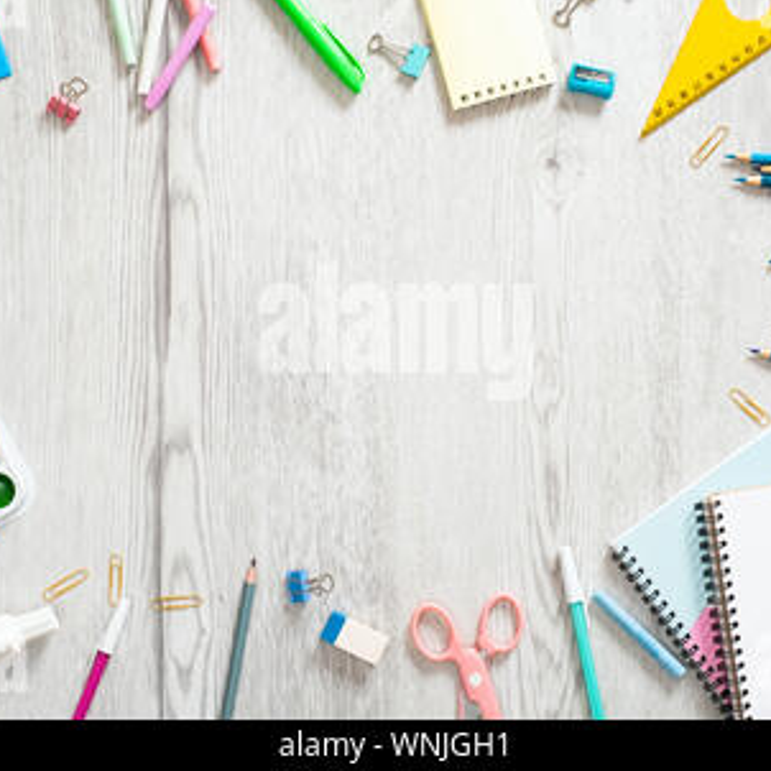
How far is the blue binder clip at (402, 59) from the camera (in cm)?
88.6
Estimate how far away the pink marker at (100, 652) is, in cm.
87.1
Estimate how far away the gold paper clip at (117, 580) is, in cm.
88.1
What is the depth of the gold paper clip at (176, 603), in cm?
88.2
